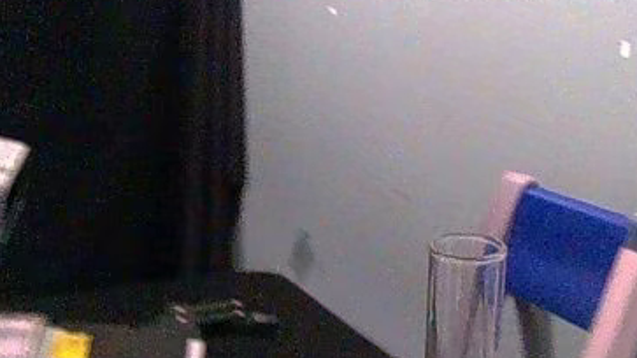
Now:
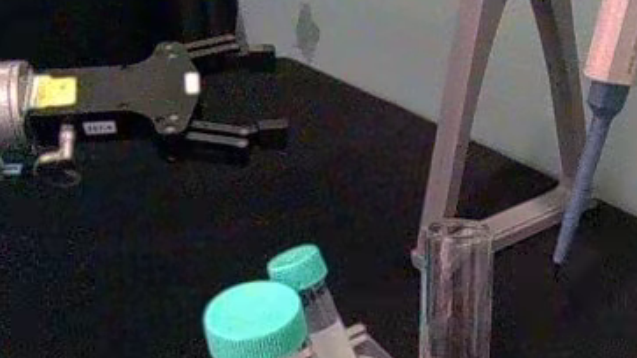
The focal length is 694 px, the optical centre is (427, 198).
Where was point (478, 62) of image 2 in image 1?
out of view
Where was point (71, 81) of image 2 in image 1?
[82, 338]
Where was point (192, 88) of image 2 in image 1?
[194, 357]
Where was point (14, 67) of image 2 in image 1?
[37, 323]
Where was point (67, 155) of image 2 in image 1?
out of view
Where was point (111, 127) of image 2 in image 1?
out of view
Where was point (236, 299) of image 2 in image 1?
out of view
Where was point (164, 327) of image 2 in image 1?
out of view
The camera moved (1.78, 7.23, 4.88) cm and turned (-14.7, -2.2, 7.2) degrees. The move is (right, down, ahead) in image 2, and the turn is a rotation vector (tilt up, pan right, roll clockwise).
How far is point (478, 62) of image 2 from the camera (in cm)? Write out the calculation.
Same point in image 1: out of view, so can't triangulate
Depth ≈ 42.9 cm
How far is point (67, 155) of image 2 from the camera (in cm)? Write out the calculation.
Same point in image 1: out of view, so can't triangulate
Depth ≈ 39.7 cm
